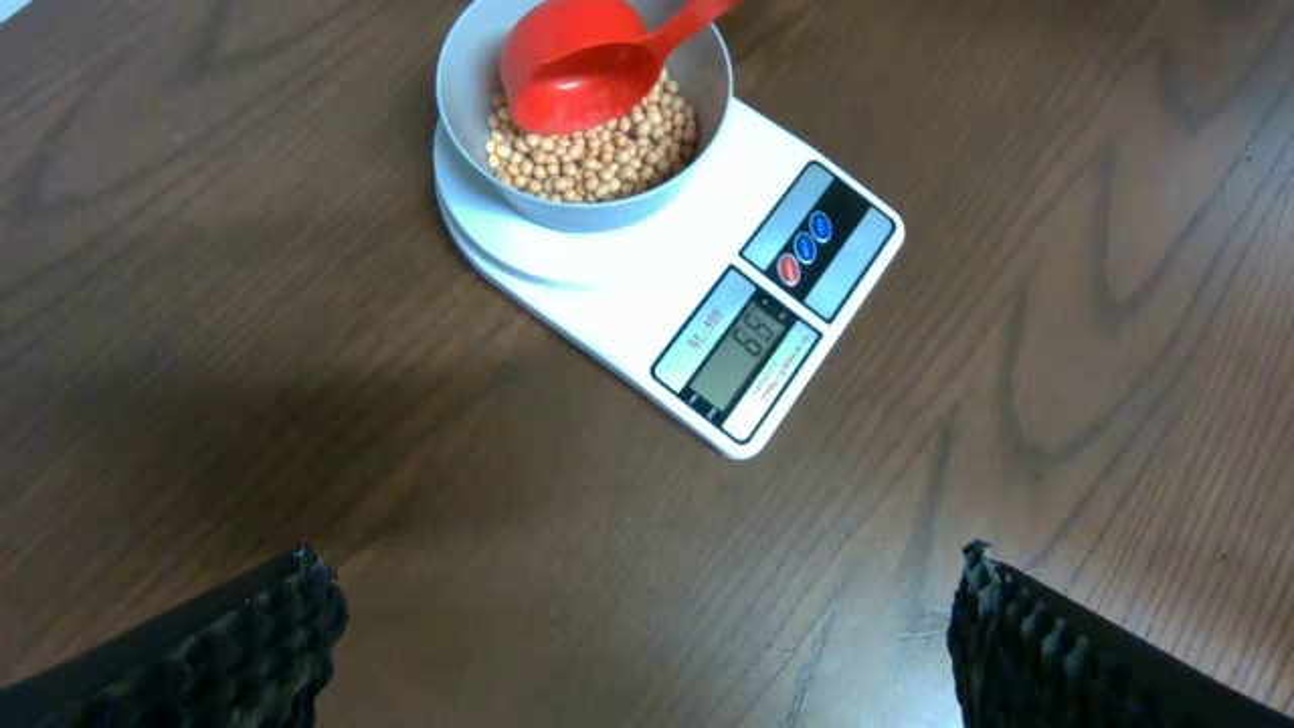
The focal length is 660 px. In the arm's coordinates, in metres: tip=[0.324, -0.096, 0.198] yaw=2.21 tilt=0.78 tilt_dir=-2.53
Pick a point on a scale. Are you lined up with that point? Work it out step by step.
Scale: at (708, 296)
Where the gripper would land if lowered vertically: (634, 587)
Gap right in the picture ≈ 0.033 m
Gap up in the picture ≈ 0.130 m
Picture right, in the arm's axes = (cos(yaw), sin(yaw)) = (cos(2.21), sin(2.21)) = (-0.597, 0.803)
Picture up, in the arm's axes = (-sin(yaw), cos(yaw)) = (-0.803, -0.597)
Move = gap right × picture right + gap up × picture up = 0.033 × (-0.597, 0.803) + 0.130 × (-0.803, -0.597) = (-0.124, -0.051) m
New position = tip + move = (0.324, -0.096) + (-0.124, -0.051) = (0.200, -0.147) m
Distance to move = √((-0.124)² + (-0.051)²) = 0.134 m
Lined up (within 0.02 m)? 0.134 ≥ 0.02, so no
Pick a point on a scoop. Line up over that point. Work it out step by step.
Scoop: at (587, 57)
Where the gripper would land if lowered vertically: (634, 587)
Gap right in the picture ≈ -0.021 m
Gap up in the picture ≈ 0.198 m
Picture right, in the arm's axes = (cos(yaw), sin(yaw)) = (cos(2.21), sin(2.21)) = (-0.597, 0.803)
Picture up, in the arm's axes = (-sin(yaw), cos(yaw)) = (-0.803, -0.597)
Move = gap right × picture right + gap up × picture up = -0.021 × (-0.597, 0.803) + 0.198 × (-0.803, -0.597) = (-0.146, -0.135) m
New position = tip + move = (0.324, -0.096) + (-0.146, -0.135) = (0.178, -0.231) m
Distance to move = √((-0.146)² + (-0.135)²) = 0.199 m
Lined up to begin with (within 0.02 m)? 0.199 ≥ 0.02, so no
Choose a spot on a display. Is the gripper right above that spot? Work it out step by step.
Display: at (749, 344)
Where the gripper would land if lowered vertically: (634, 587)
Gap right in the picture ≈ 0.052 m
Gap up in the picture ≈ 0.108 m
Picture right, in the arm's axes = (cos(yaw), sin(yaw)) = (cos(2.21), sin(2.21)) = (-0.597, 0.803)
Picture up, in the arm's axes = (-sin(yaw), cos(yaw)) = (-0.803, -0.597)
Move = gap right × picture right + gap up × picture up = 0.052 × (-0.597, 0.803) + 0.108 × (-0.803, -0.597) = (-0.118, -0.023) m
New position = tip + move = (0.324, -0.096) + (-0.118, -0.023) = (0.206, -0.119) m
Distance to move = √((-0.118)² + (-0.023)²) = 0.120 m
Lined up (within 0.02 m)? 0.120 ≥ 0.02, so no
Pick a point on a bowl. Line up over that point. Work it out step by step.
Bowl: at (698, 63)
Where the gripper would land if lowered vertically: (634, 587)
Gap right in the picture ≈ 0.025 m
Gap up in the picture ≈ 0.220 m
Picture right, in the arm's axes = (cos(yaw), sin(yaw)) = (cos(2.21), sin(2.21)) = (-0.597, 0.803)
Picture up, in the arm's axes = (-sin(yaw), cos(yaw)) = (-0.803, -0.597)
Move = gap right × picture right + gap up × picture up = 0.025 × (-0.597, 0.803) + 0.220 × (-0.803, -0.597) = (-0.192, -0.111) m
New position = tip + move = (0.324, -0.096) + (-0.192, -0.111) = (0.132, -0.207) m
Distance to move = √((-0.192)² + (-0.111)²) = 0.222 m
Lined up to begin with (within 0.02 m)? 0.222 ≥ 0.02, so no
